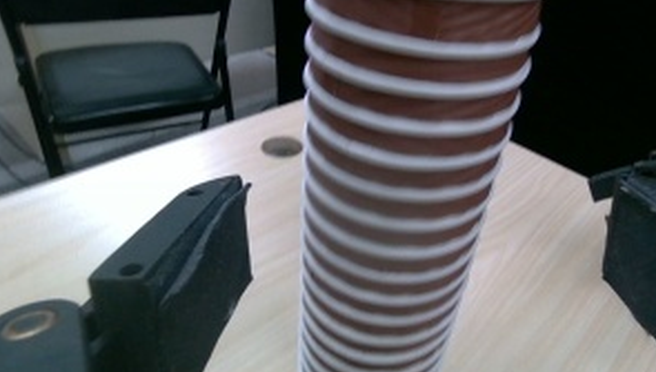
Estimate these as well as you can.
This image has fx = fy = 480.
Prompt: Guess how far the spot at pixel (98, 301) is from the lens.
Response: 0.069 meters

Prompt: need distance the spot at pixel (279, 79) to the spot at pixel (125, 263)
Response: 1.655 meters

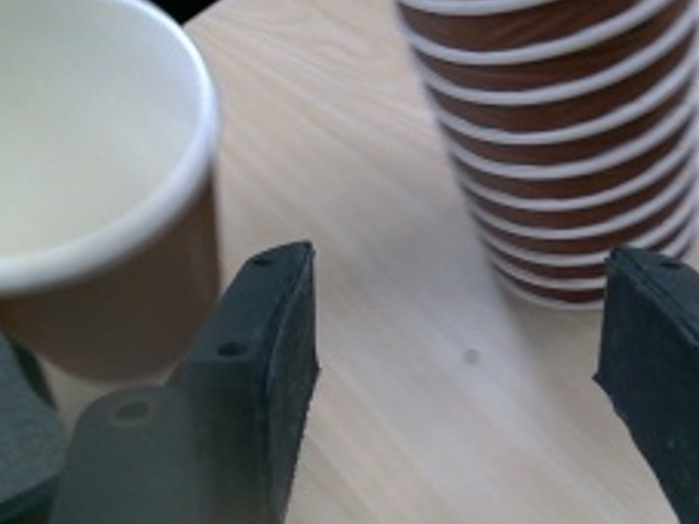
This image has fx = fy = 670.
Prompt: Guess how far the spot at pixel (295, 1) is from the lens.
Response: 0.491 meters

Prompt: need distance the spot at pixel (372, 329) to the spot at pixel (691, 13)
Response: 0.164 meters

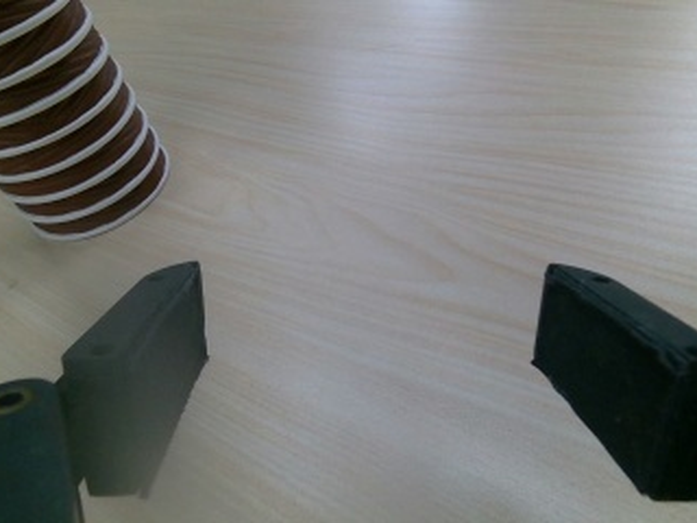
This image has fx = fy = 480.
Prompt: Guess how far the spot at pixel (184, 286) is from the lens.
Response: 0.089 meters

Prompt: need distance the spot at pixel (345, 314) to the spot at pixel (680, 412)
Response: 0.136 meters

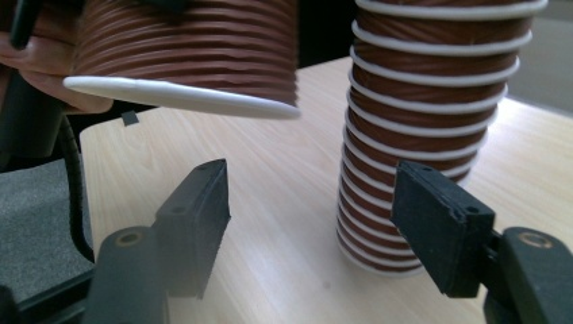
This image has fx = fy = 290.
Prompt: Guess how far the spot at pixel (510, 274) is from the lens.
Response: 0.063 meters

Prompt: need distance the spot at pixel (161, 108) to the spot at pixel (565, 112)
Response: 1.554 meters

